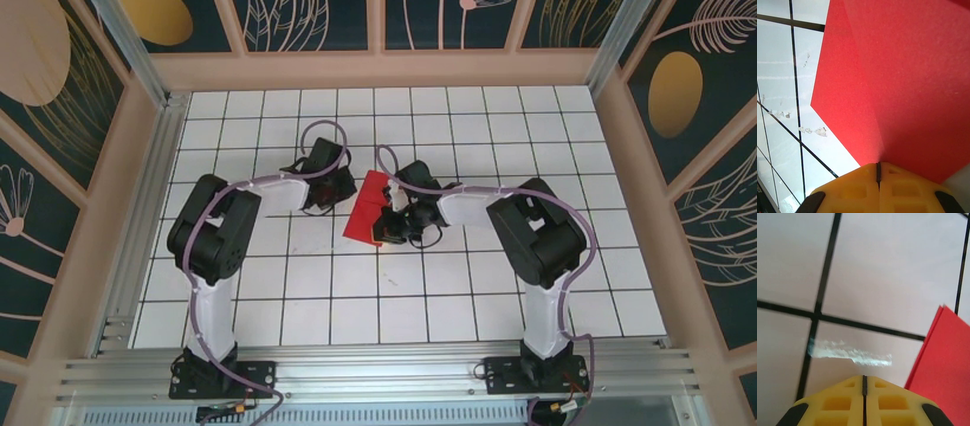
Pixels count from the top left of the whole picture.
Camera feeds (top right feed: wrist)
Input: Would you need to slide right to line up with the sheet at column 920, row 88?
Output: Yes
